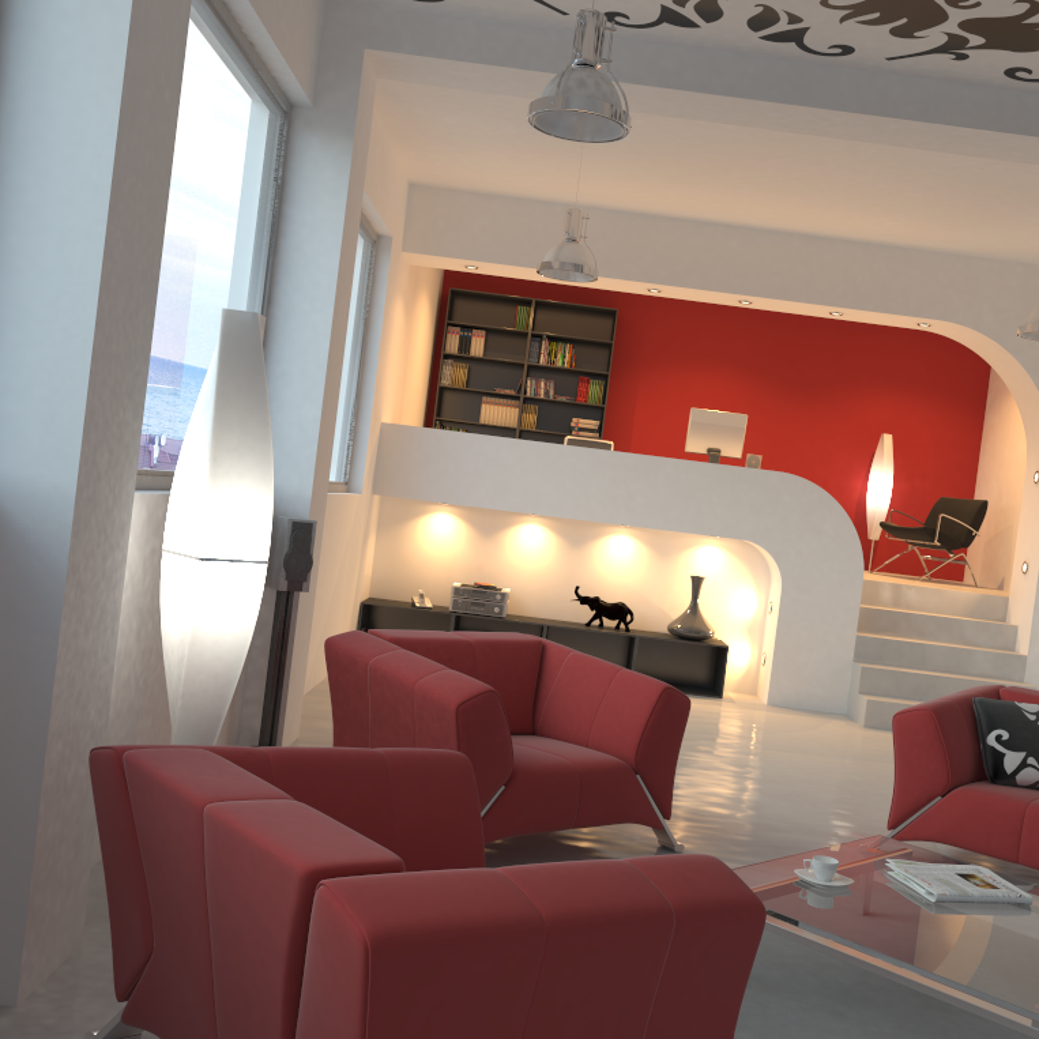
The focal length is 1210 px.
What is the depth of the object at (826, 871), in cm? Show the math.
Edges: (795, 873), (853, 879)
True size ~ 17.6 cm
Size in the image = sqrt((853 - 795)**2 + (879 - 873)**2) = 58 px
Distance = focal length * true size / size in the image = 1210 * 17.6 / 58 = 367.2 cm
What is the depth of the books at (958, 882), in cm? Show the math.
Edges: (894, 878), (1020, 888)
True size ~ 39.5 cm
Size in the image = sqrt((1020 - 894)**2 + (888 - 878)**2) = 126 px
Distance = focal length * true size / size in the image = 1210 * 39.5 / 126 = 379.3 cm
